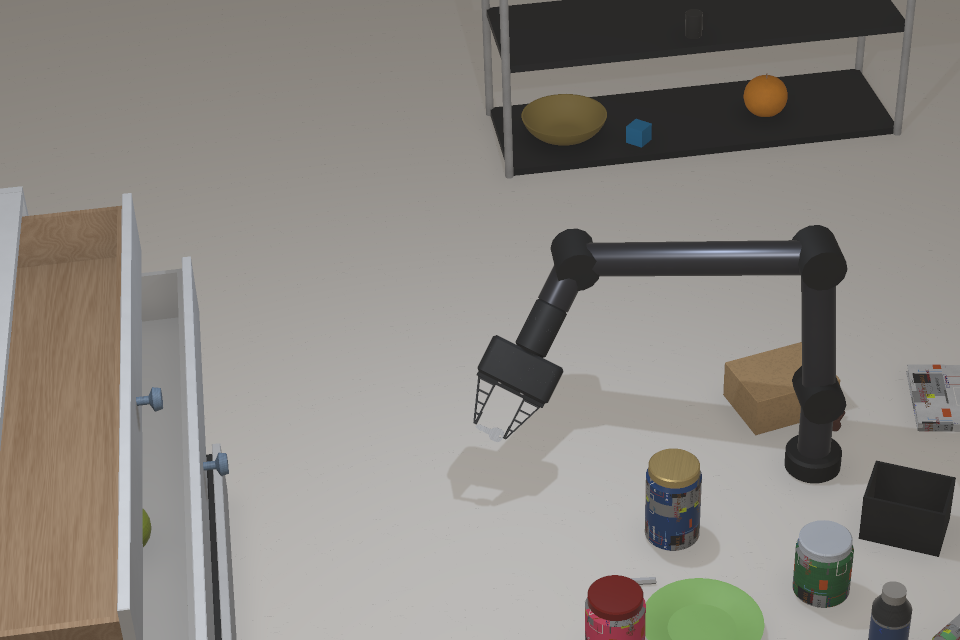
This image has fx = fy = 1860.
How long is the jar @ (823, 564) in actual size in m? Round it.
0.1 m.
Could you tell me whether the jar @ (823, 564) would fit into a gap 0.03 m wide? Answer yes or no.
No.
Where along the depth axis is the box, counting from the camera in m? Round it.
2.7 m.
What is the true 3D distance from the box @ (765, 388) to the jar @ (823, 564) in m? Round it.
0.4 m.
